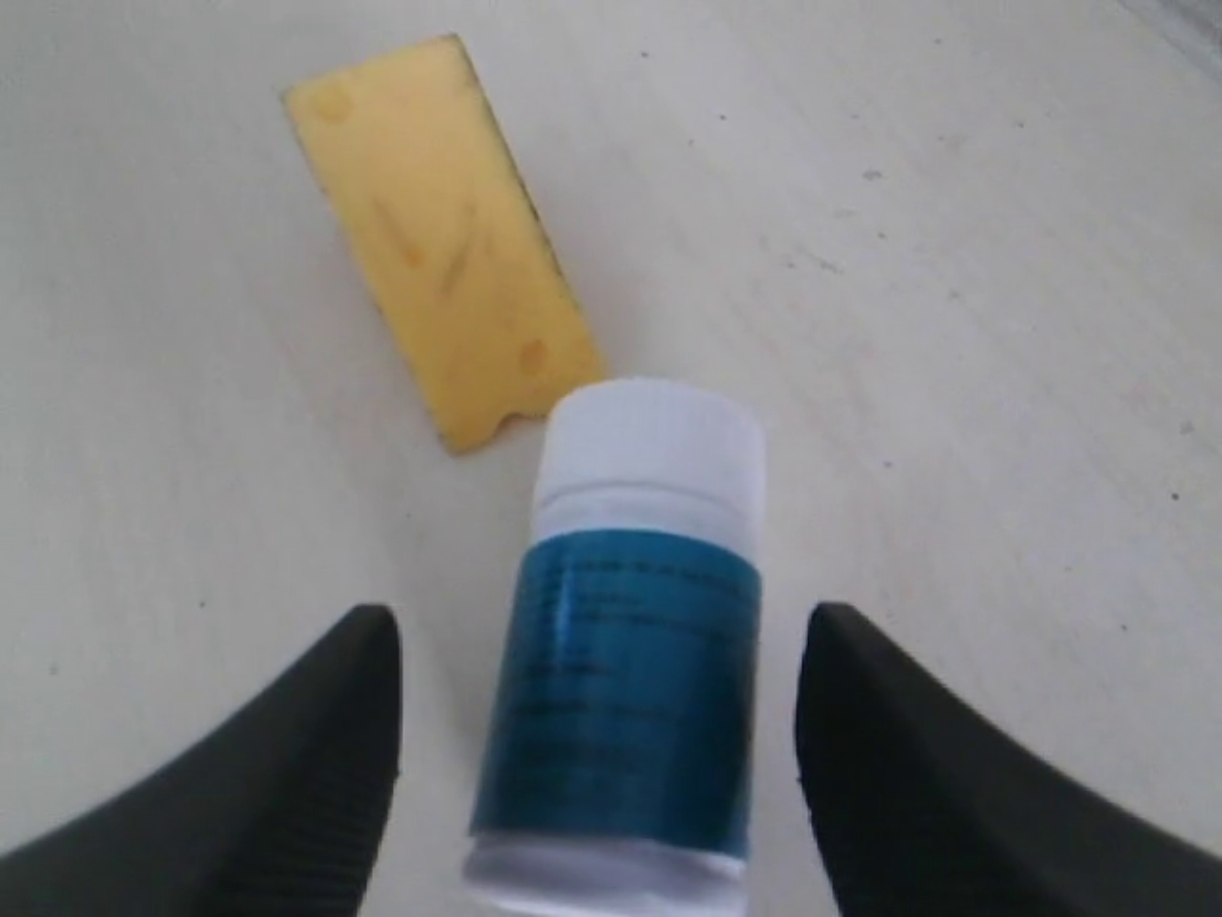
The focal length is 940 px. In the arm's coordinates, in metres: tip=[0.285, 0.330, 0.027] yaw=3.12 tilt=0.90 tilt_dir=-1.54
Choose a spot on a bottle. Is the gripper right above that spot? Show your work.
Bottle: at (631, 650)
Where the gripper would land: (603, 669)
Gap right in the image: about 0.004 m
Gap up in the image: about -0.001 m
Image right, in the arm's axes = (cos(yaw), sin(yaw)) = (cos(3.12), sin(3.12)) = (-1.000, 0.022)
Image up, in the arm's axes = (-sin(yaw), cos(yaw)) = (-0.022, -1.000)
Move = gap right * image right + gap up * image up = 0.004 * (-1.000, 0.022) + (-0.001) * (-0.022, -1.000) = (-0.004, 0.001) m
Goal = tip + move = (0.285, 0.330) + (-0.004, 0.001) = (0.281, 0.331) m
Length of the move = sqrt((-0.004)^2 + 0.001^2) = 0.004 m
Lined up (within 0.02 m)? 0.004 < 0.02, so yes
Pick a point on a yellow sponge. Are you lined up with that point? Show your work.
Yellow sponge: at (438, 230)
Where the gripper would land: (603, 669)
Gap right in the image: about -0.031 m
Gap up in the image: about 0.082 m
Image right, in the arm's axes = (cos(yaw), sin(yaw)) = (cos(3.12), sin(3.12)) = (-1.000, 0.022)
Image up, in the arm's axes = (-sin(yaw), cos(yaw)) = (-0.022, -1.000)
Move = gap right * image right + gap up * image up = -0.031 * (-1.000, 0.022) + 0.082 * (-0.022, -1.000) = (0.029, -0.083) m
Goal = tip + move = (0.285, 0.330) + (0.029, -0.083) = (0.314, 0.247) m
Length of the move = sqrt(0.029^2 + (-0.083)^2) = 0.088 m
Lined up (within 0.02 m)? 0.088 >= 0.02, so no
